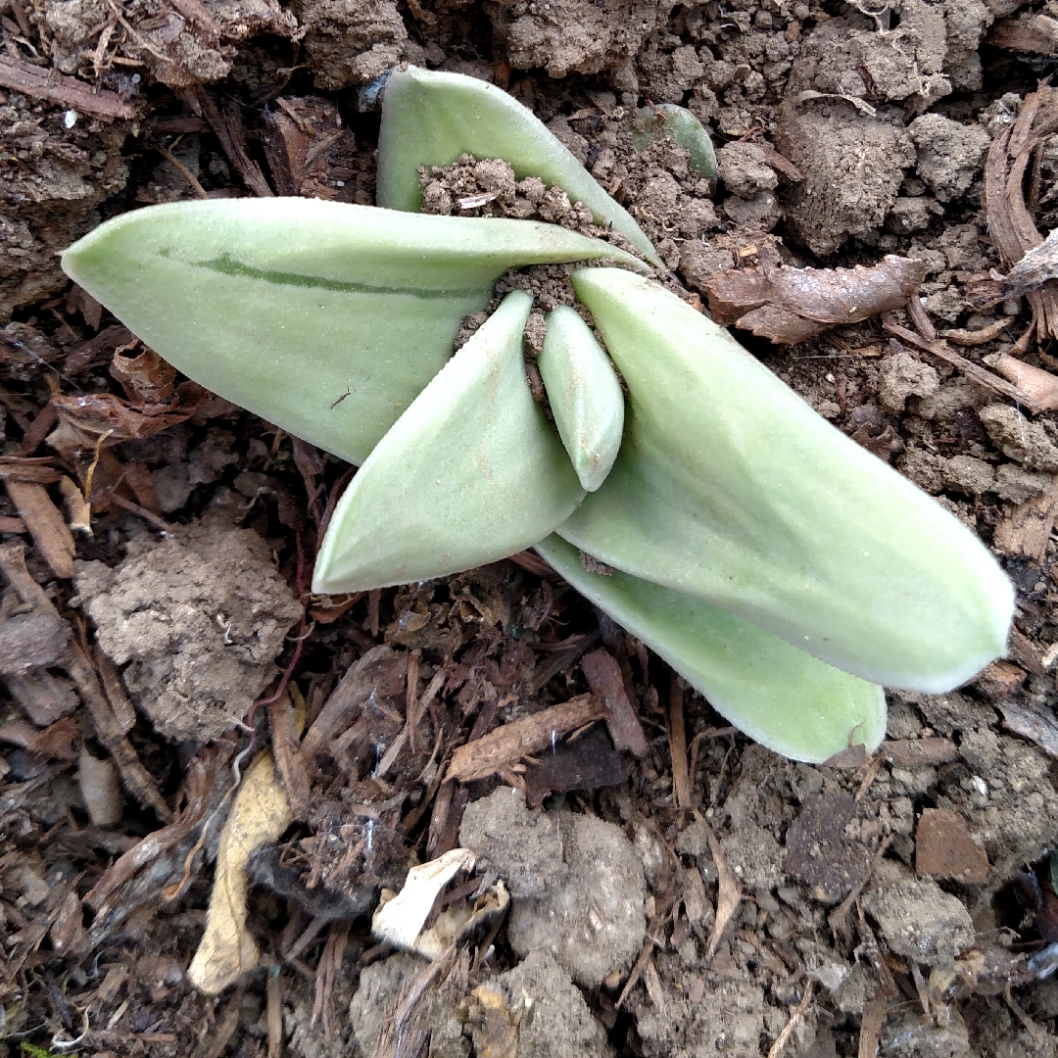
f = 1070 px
How far is the young emerging leaf located at <308, 300> away from the small stone located at <948, 848>? In m, please.
Approx. 0.148 metres.
How far is the pale yellow dried leaf located at <229, 880> away from the central leaf rosette located at <609, 463>? In m, please.
Approx. 0.107 metres.
How far is the wood chip located at <809, 296> away from the surface at <847, 385>? In m, please.
Approx. 0.020 metres.
How far is the surface at <37, 195> away from the surface at <35, 708>? In m, please.
Approx. 0.089 metres.
